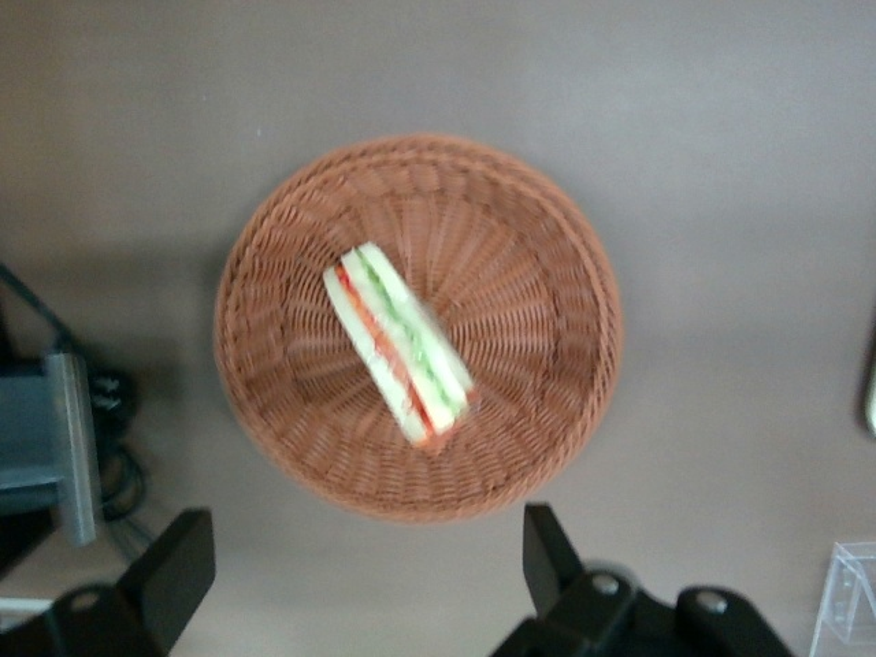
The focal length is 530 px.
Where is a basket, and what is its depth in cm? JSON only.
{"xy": [273, 370], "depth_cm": 42.2}
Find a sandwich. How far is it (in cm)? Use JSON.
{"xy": [400, 342], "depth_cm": 34.5}
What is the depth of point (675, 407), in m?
0.460
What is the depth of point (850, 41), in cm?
37.8
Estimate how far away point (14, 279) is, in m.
0.418
